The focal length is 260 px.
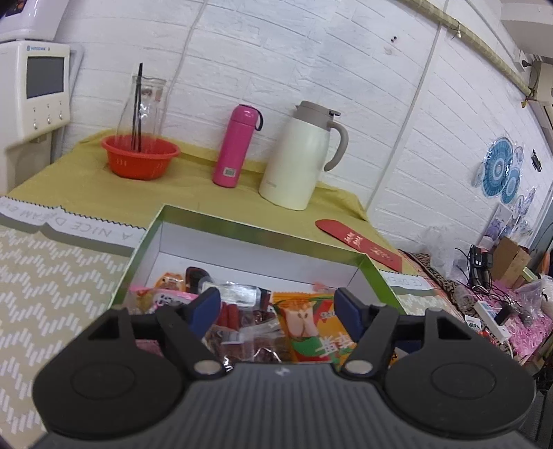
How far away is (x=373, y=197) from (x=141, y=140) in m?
0.698

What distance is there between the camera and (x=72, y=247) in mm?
237

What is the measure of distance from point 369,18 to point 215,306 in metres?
0.805

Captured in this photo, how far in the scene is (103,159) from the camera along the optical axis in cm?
47.6

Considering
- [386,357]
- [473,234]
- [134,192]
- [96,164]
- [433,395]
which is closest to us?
[433,395]

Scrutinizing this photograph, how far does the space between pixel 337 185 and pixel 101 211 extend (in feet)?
2.093

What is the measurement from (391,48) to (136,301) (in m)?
0.840

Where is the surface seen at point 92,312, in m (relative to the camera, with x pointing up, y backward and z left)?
(-0.079, -0.185, 0.183)

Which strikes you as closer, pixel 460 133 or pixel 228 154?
pixel 228 154

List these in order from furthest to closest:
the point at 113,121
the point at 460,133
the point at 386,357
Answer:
1. the point at 460,133
2. the point at 113,121
3. the point at 386,357

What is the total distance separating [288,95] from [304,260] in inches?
18.51

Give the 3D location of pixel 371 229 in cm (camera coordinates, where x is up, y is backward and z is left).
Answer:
(0.1, -72.2, -25.0)

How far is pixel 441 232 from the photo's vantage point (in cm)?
94.3

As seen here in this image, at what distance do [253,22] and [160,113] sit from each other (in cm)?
32.9

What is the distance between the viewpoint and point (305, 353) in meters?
0.173

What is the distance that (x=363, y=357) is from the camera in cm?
6.4

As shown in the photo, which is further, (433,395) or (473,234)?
(473,234)

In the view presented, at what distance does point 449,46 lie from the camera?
58.6 centimetres

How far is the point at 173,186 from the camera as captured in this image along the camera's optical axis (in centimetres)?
48.9

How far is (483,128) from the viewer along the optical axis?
0.784 m

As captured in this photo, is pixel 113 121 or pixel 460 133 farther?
pixel 460 133

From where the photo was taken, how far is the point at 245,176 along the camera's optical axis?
665mm

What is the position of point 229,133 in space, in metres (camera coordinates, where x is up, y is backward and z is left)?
(0.223, -0.556, 0.128)
